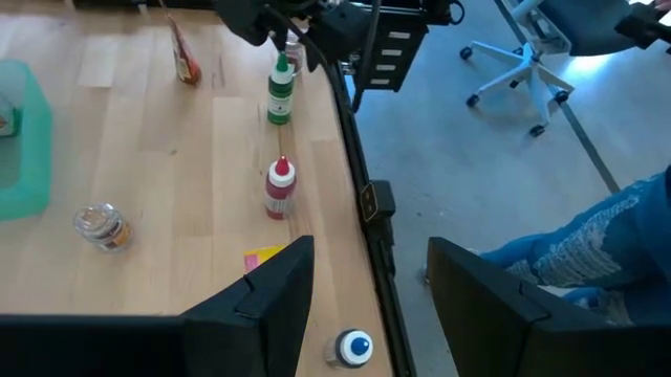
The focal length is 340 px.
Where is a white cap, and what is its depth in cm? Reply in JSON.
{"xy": [358, 341], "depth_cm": 29.7}
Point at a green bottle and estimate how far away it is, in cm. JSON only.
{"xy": [280, 82], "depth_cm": 44.5}
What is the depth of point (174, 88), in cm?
51.3
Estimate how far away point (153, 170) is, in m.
0.443
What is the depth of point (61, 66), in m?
0.492
